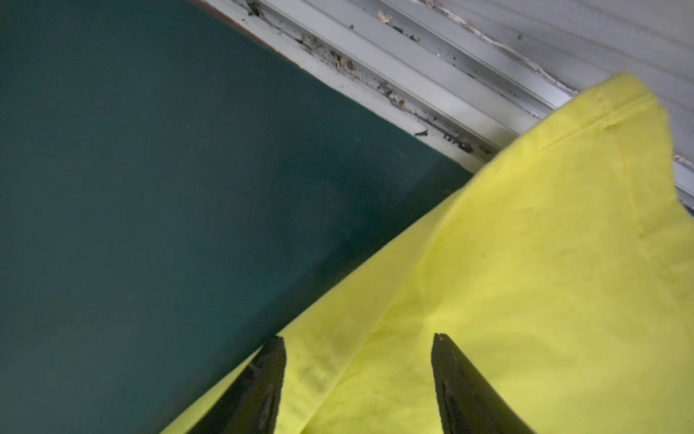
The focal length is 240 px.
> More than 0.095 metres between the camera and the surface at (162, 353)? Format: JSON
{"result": true}
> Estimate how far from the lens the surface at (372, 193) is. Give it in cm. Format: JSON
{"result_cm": 11.4}
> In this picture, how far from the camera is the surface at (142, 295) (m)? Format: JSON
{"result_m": 0.137}
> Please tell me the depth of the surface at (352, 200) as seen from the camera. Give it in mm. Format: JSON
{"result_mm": 115}
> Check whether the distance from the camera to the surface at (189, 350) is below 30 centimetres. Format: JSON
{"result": true}
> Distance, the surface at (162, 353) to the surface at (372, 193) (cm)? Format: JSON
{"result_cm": 15.0}
